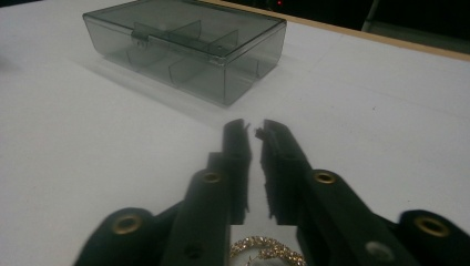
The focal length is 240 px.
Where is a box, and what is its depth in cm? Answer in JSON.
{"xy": [204, 47], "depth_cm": 19.6}
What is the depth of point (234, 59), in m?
0.195
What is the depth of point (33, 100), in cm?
21.4
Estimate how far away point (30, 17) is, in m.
0.374
